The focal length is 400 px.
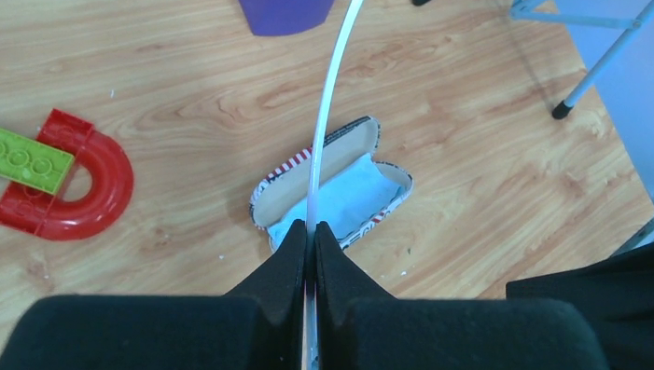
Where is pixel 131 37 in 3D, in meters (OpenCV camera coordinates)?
(-0.183, -0.137, 0.363)

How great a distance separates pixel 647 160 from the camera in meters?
0.689

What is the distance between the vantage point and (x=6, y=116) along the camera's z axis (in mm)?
309

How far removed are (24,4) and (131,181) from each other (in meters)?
0.180

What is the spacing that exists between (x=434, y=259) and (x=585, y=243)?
0.267 metres

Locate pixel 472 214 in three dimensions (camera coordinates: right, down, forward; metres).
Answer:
(0.176, 0.036, 0.495)

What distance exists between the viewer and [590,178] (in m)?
0.608

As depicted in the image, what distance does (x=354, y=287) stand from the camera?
85 mm

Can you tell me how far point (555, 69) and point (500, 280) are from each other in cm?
35.5

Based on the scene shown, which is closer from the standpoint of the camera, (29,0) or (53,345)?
(53,345)

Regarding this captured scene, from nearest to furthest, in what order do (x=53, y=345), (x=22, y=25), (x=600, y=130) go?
1. (x=53, y=345)
2. (x=22, y=25)
3. (x=600, y=130)

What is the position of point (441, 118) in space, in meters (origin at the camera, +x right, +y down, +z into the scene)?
(0.142, -0.082, 0.505)

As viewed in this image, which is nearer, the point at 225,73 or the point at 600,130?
the point at 225,73

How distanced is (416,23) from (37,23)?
1.369ft

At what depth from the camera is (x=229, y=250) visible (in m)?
0.364

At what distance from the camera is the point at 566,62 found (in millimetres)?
644

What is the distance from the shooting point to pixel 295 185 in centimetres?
37.0

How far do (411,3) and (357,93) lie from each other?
0.167 metres

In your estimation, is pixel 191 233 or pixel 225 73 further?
pixel 225 73

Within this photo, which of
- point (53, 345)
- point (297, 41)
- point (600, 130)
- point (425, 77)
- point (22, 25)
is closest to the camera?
point (53, 345)

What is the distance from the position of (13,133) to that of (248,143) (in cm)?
18.8

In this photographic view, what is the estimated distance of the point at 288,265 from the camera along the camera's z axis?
0.098m

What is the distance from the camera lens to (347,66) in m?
0.460
